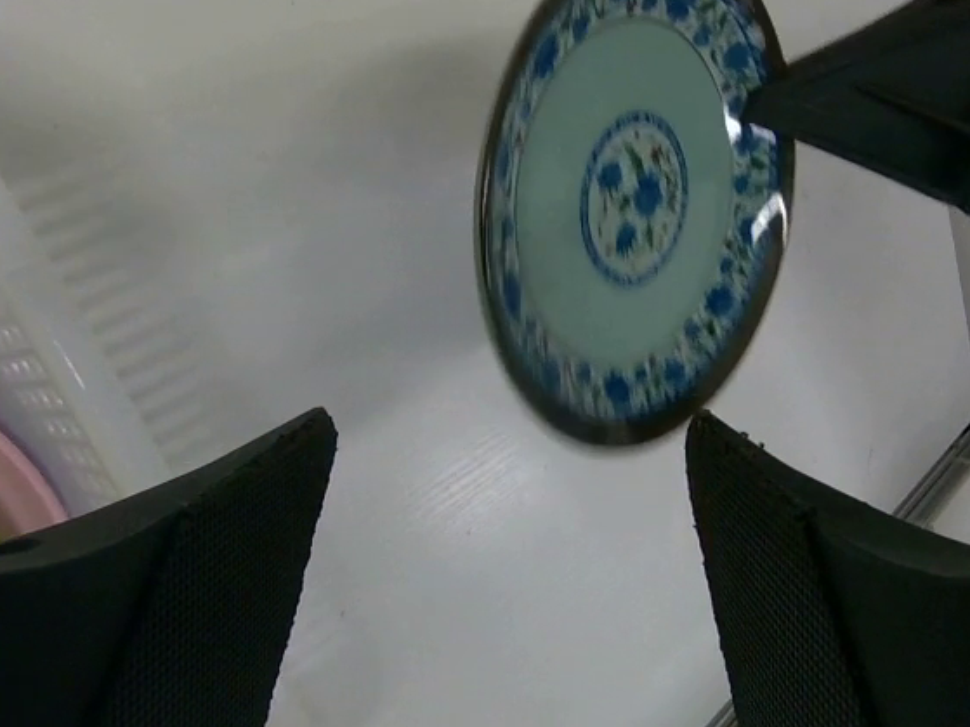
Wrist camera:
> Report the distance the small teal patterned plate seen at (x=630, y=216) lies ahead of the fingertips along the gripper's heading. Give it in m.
0.092 meters
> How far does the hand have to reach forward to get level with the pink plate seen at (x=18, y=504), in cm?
1.6 centimeters
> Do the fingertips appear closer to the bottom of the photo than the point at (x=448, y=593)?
no
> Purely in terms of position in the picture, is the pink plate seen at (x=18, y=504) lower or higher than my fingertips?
lower
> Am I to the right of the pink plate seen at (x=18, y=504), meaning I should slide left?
yes
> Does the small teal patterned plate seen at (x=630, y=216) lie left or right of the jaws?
right
